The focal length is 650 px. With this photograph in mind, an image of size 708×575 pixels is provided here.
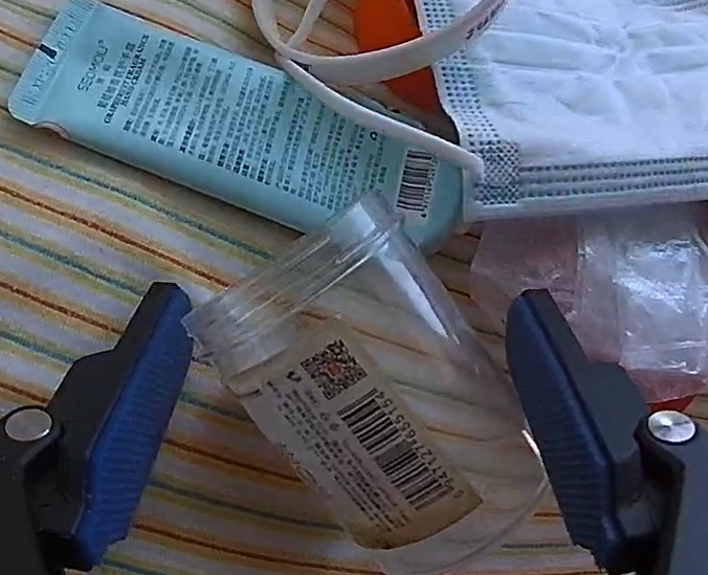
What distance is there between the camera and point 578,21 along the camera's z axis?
0.16 meters

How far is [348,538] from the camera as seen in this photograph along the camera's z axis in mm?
130

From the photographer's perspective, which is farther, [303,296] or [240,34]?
[240,34]

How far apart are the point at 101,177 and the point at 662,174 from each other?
0.406 feet

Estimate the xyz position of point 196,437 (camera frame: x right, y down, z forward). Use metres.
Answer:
(-0.029, 0.029, 0.118)

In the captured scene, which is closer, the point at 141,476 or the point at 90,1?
the point at 141,476

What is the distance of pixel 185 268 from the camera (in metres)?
0.12

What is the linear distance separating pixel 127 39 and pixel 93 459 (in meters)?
0.09

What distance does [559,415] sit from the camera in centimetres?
8.9

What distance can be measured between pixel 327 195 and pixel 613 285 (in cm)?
6.5

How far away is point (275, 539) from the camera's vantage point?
0.400ft

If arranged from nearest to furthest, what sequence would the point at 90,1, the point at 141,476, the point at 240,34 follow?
1. the point at 141,476
2. the point at 90,1
3. the point at 240,34

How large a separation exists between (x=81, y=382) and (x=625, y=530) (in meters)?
0.07

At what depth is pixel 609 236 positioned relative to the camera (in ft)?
0.45

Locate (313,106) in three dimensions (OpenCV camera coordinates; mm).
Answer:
(-9, -40, 138)

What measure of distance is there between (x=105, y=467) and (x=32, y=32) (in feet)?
0.31

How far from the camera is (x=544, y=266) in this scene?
0.14m

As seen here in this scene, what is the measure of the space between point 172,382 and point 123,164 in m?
0.05

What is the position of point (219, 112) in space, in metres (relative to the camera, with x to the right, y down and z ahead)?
(-0.028, -0.036, 0.129)

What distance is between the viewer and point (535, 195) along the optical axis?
133mm

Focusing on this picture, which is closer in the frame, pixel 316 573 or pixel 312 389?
pixel 312 389

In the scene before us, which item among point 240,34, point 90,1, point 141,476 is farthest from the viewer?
point 240,34

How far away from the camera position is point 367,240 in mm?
107
